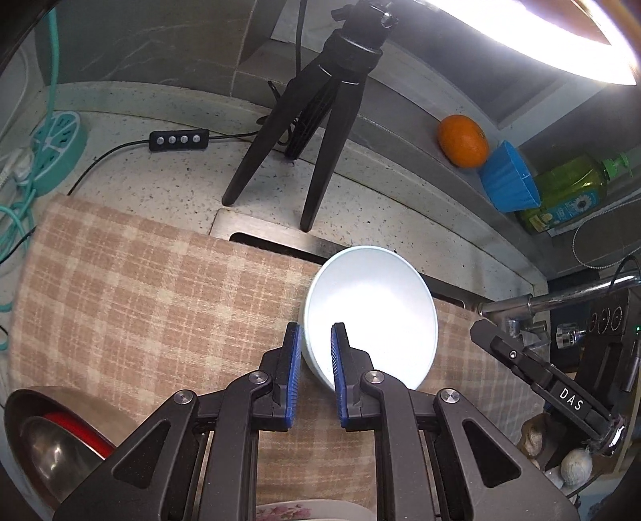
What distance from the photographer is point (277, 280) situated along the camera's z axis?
0.646 feet

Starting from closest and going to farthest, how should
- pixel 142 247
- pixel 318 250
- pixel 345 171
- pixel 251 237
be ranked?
pixel 142 247
pixel 251 237
pixel 318 250
pixel 345 171

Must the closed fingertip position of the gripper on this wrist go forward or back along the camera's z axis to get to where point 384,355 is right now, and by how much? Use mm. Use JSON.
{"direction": "forward", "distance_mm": 34}

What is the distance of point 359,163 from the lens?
0.270m

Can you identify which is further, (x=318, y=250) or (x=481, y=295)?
(x=481, y=295)

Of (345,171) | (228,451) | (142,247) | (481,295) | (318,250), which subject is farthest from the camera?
(481,295)

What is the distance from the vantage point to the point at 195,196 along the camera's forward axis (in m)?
0.218

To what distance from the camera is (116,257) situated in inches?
5.83

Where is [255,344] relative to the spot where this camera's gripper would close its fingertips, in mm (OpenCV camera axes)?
(-45, 24, 44)

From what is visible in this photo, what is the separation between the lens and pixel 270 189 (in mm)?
253

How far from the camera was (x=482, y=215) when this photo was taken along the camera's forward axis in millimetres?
318

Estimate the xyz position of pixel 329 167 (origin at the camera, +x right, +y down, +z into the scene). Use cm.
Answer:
(1.0, -7.4, 17.6)

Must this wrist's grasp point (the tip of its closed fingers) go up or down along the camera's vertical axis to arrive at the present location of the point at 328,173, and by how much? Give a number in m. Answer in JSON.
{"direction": "up", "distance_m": 0.106}

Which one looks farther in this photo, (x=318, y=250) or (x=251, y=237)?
(x=318, y=250)

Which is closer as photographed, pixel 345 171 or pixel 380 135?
pixel 380 135

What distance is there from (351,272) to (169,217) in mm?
175

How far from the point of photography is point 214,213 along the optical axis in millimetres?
222

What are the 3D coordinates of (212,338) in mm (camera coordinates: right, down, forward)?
(-76, 53, 164)

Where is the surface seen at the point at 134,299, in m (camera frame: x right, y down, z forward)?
(-0.137, 0.026, 0.147)

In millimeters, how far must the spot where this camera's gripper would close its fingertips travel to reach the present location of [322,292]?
32

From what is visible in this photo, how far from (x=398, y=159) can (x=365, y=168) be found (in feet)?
0.142

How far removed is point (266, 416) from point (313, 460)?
0.492 feet

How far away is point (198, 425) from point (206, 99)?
0.282m

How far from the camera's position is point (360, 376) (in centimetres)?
8.1

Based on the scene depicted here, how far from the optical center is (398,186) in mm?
294

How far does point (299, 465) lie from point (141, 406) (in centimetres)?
13.3
